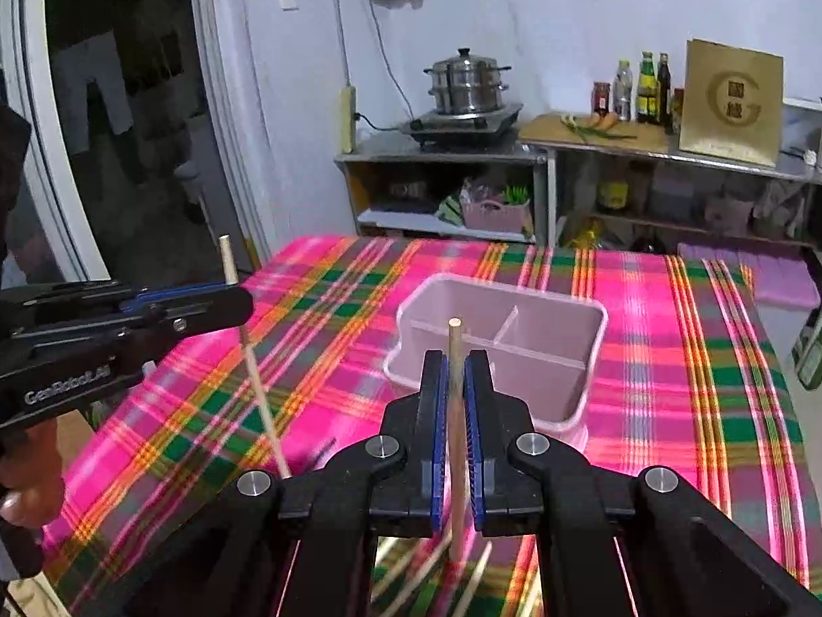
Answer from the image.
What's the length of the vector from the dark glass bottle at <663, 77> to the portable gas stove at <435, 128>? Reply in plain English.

My estimate is 0.827 m.

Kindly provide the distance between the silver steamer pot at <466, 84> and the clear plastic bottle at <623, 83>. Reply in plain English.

approx 0.576 m

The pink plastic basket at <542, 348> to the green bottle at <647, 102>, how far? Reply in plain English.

My estimate is 1.306 m.

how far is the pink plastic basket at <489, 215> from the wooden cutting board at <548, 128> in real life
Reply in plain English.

About 0.332 m apart.

